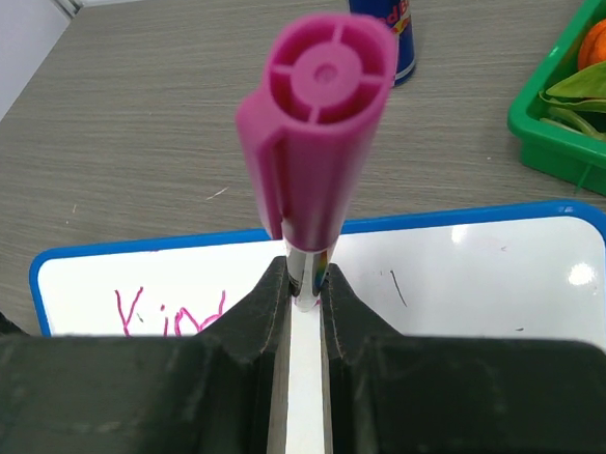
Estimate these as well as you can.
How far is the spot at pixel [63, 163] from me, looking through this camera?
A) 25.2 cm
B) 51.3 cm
B)
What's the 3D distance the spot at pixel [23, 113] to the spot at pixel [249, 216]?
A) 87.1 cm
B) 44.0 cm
B)
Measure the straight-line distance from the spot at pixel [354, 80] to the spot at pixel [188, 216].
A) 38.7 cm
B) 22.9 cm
A)
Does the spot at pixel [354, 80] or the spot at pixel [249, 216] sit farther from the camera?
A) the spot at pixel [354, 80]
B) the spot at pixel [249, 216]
B)
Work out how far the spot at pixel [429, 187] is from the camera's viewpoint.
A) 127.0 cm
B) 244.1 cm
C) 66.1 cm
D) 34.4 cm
D)
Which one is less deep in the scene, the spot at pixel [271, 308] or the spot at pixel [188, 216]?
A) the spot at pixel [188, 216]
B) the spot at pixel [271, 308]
B)
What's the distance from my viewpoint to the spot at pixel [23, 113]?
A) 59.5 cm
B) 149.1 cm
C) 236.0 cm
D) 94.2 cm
A)
